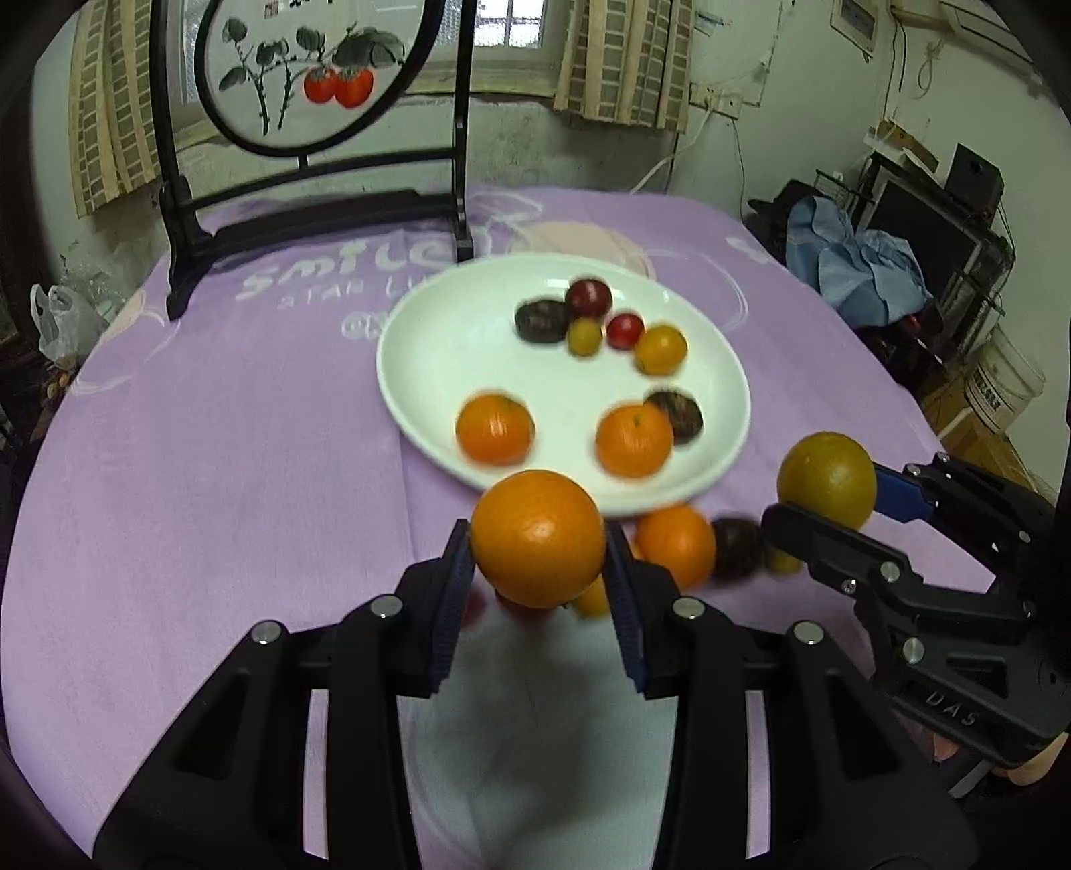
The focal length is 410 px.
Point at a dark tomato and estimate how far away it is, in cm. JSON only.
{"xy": [626, 327], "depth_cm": 29.8}
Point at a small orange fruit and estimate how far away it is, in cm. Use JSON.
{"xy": [496, 430], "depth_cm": 21.1}
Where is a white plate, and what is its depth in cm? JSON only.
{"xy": [452, 345], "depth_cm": 29.6}
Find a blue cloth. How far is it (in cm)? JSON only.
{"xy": [868, 273], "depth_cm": 75.5}
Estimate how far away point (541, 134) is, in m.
0.873
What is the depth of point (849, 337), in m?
0.390
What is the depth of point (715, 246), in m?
0.461
